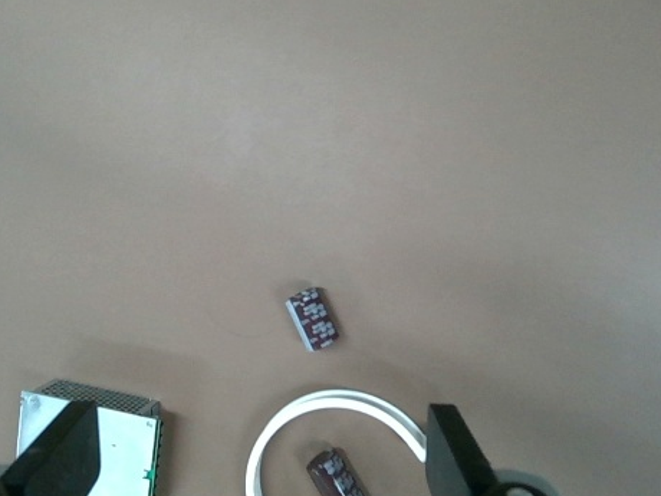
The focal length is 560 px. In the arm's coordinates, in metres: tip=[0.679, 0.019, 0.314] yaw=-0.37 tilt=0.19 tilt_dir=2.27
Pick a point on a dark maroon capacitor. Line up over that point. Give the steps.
Dark maroon capacitor: pixel (329, 472)
Going straight down, the gripper lands at: (347, 296)
Offset right in the image ≈ -0.015 m
Offset up in the image ≈ -0.141 m
Image right, in the arm's axes = (cos(yaw), sin(yaw)) = (cos(-0.37), sin(-0.37)) = (0.932, -0.362)
Image up, in the arm's axes = (-sin(yaw), cos(yaw)) = (0.362, 0.932)
Move = offset right · image right + offset up · image up = -0.015 · (0.932, -0.362) + (-0.141) · (0.362, 0.932) = (-0.065, -0.126) m
Target = tip + move = (0.679, 0.019) + (-0.065, -0.126) = (0.614, -0.107) m
Distance to move = √((-0.065)² + (-0.126)²) = 0.142 m
Lined up already (within 0.02 m)? 0.142 ≥ 0.02, so no
